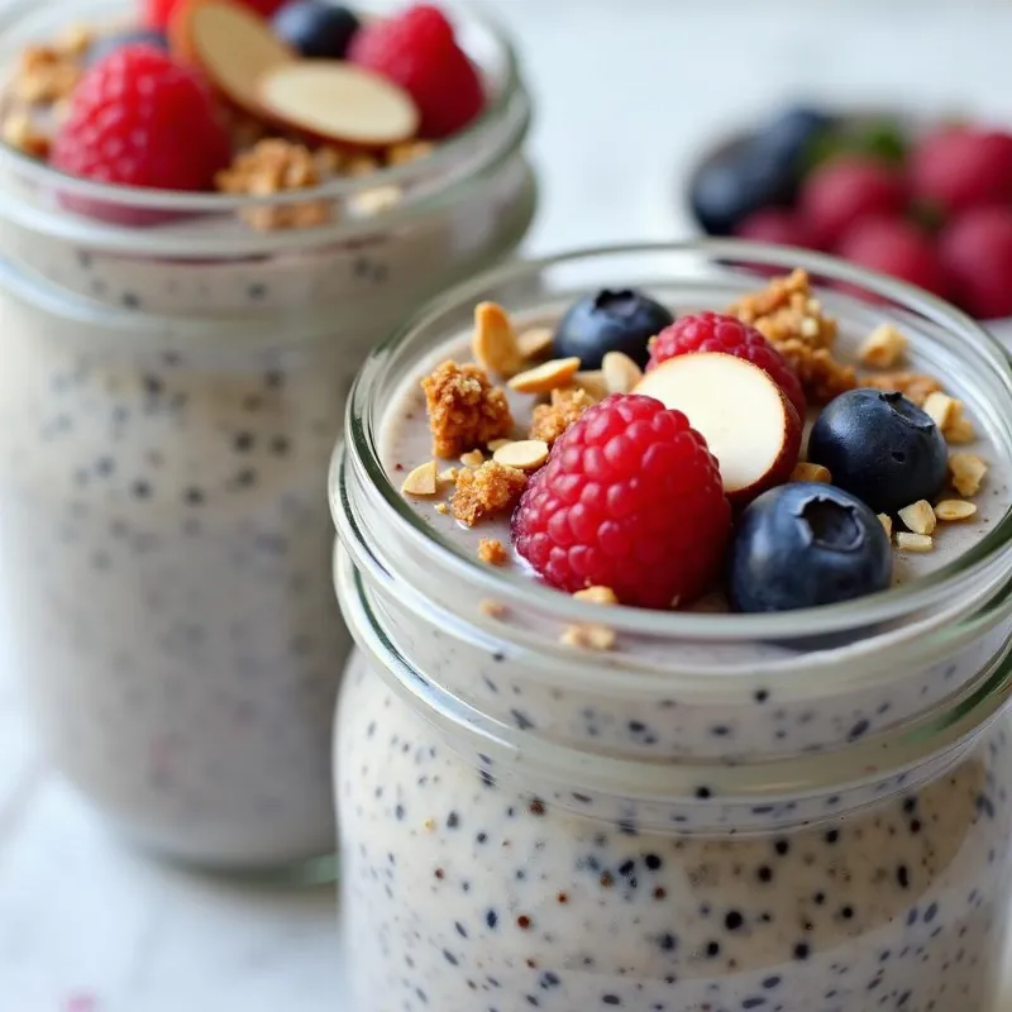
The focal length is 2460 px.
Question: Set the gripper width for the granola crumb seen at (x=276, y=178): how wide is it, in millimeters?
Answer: I'd estimate 14 mm.

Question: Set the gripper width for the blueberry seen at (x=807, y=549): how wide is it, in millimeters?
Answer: I'd estimate 15 mm.

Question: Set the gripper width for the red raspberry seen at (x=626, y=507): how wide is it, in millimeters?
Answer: I'd estimate 20 mm.

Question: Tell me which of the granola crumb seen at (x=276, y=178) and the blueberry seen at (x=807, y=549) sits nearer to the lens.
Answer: The closer one is the blueberry.

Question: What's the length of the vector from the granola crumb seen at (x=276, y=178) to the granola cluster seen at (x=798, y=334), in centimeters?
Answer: Estimated: 6.9 cm.

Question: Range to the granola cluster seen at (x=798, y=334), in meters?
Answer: It's 0.273 m away.

